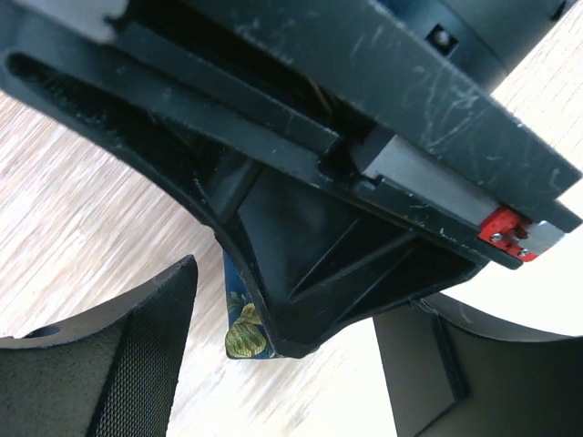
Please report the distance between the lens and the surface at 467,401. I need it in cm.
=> 7.0
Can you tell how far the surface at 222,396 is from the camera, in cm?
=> 19.9
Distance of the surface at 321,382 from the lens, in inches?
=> 8.0
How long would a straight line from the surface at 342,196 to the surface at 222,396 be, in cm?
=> 17.8
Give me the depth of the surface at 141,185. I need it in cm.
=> 20.0
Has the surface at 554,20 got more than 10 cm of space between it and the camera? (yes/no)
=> No
